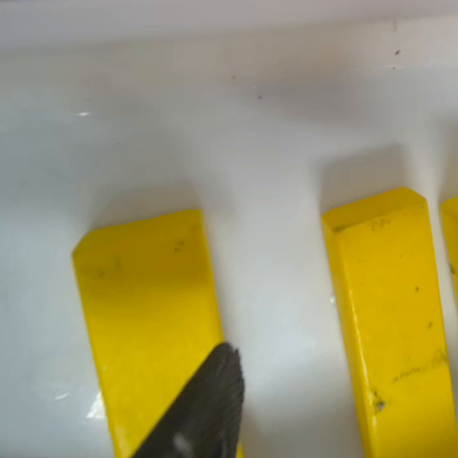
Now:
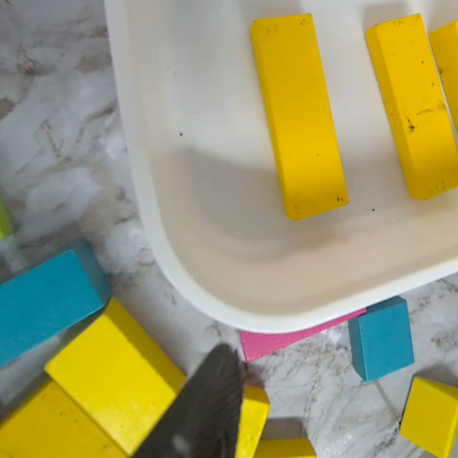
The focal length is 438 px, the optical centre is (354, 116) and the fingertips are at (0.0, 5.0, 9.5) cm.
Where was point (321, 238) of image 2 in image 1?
out of view
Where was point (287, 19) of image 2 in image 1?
[150, 235]
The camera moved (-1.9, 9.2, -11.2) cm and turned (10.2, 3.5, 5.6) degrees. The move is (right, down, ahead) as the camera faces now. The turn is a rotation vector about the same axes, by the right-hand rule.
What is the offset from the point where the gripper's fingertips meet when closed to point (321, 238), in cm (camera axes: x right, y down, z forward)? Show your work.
In image 1: out of view, so can't triangulate
Depth by eye ≈ 21.3 cm
Right of the camera ≈ -1.6 cm
Down from the camera ≈ 5.6 cm
Offset = (right, down, depth) - fingertips = (-1.6, 5.6, 21.3) - (0.0, 5.0, 9.5) = (-1.6, 0.6, 11.8) cm
Between the fingers? no
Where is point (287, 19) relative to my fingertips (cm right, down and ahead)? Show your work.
In image 1: (150, 235)
Lens distortion: small
Corrected for the turn = (150, 235) rotated by (-10.2, -3.5, -5.6) degrees = (118, 353)
Shift in y = 353 - 19 = 334 px
Pixels from centre = 353 - 116 = 237 px
Depth = (focal length · move down - pixels from centre · move ahead) / shift = (438 · 9.2 - 237 · (-11.2)) / 334 = (4029.6 - (-2654.4)) / 334 = 6684 / 334 = 20.0 cm
Right of the camera ≈ -3.0 cm
Down from the camera ≈ -4.1 cm
Offset = (right, down, depth) - fingertips = (-3.0, -4.1, 20.0) - (0.0, 5.0, 9.5) = (-3.0, -9.1, 10.5) cm
Between the fingers? no
